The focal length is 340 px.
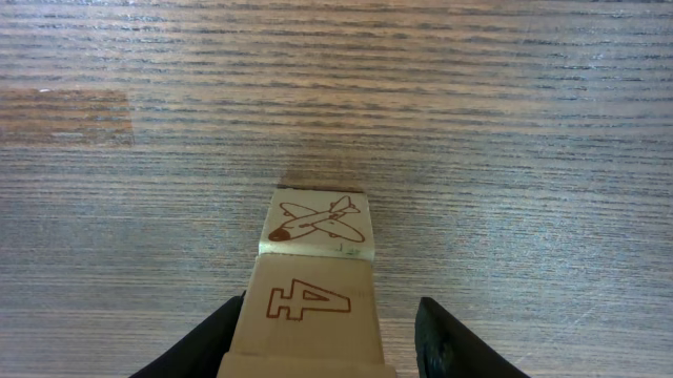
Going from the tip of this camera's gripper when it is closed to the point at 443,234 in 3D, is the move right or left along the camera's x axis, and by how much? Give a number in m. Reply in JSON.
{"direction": "right", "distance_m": 0.039}

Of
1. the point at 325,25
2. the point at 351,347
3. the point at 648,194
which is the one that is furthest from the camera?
the point at 648,194

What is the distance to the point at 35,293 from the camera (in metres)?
0.138

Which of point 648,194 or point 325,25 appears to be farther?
point 648,194

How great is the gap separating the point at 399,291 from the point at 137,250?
101 mm

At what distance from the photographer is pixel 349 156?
0.107 m

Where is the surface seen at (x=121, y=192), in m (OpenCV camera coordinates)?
(-0.071, 0.002, 0.114)

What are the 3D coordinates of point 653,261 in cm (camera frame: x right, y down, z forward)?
(12.1, 2.8, 12.8)

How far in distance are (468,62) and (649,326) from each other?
0.146 meters

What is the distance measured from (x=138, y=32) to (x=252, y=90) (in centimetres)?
3.3

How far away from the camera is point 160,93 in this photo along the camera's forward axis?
0.098 m

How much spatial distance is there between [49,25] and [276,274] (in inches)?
3.48

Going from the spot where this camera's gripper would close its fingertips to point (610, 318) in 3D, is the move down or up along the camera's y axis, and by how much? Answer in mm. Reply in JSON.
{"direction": "down", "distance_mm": 21}

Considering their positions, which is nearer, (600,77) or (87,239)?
(600,77)

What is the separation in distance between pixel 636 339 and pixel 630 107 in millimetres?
114

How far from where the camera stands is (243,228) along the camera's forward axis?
0.121 metres

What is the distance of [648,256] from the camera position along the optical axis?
0.126 metres

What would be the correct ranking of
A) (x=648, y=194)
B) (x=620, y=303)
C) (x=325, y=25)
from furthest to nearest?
(x=620, y=303)
(x=648, y=194)
(x=325, y=25)

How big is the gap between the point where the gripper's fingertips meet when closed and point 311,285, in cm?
2.0

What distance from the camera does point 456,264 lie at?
12.8cm

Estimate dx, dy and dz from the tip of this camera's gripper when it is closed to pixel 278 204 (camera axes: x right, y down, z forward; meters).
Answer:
(-0.016, -0.030, 0.008)

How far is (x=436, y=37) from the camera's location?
90 millimetres

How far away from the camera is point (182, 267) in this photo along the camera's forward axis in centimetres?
13.0

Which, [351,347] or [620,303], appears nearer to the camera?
[351,347]

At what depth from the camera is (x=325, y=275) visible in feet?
0.270

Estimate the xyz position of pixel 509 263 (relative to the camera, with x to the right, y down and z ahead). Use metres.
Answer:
(0.066, 0.028, 0.128)
